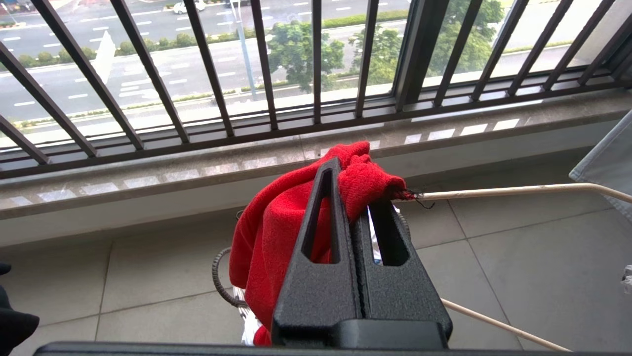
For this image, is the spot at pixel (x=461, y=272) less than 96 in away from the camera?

Yep.

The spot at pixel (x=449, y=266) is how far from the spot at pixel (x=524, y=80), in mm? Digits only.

674

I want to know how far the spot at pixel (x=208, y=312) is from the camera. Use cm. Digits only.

97.5

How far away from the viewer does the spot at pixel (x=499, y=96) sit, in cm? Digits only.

103.1

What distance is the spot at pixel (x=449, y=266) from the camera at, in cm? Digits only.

105.3

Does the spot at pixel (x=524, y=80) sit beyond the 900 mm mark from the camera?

Yep.

